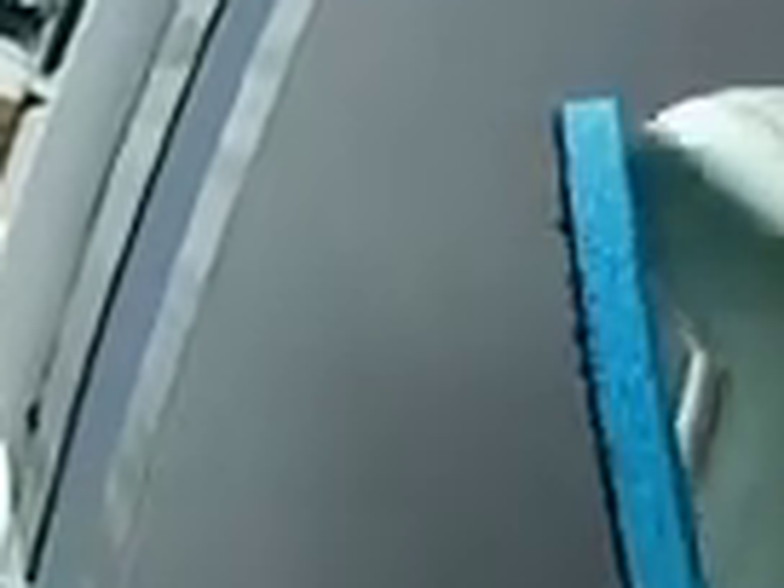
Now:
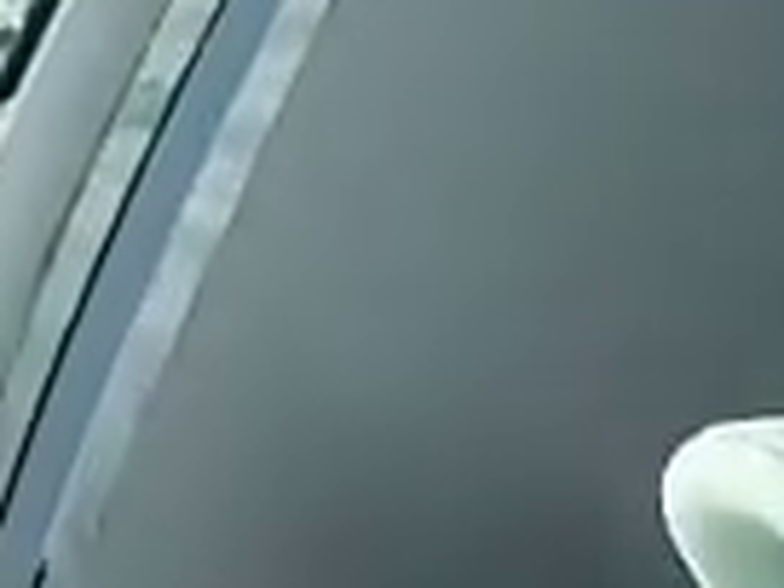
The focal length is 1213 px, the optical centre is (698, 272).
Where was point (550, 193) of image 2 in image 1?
[575, 49]
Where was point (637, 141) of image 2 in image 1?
out of view
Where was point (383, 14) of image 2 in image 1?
out of view
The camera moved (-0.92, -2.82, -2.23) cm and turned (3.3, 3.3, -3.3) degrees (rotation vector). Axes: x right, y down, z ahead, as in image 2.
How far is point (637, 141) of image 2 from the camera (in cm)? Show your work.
Same point in image 1: out of view, so can't triangulate
Depth ≈ 41.0 cm
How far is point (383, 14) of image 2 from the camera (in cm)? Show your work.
Same point in image 1: out of view, so can't triangulate
Depth ≈ 65.9 cm
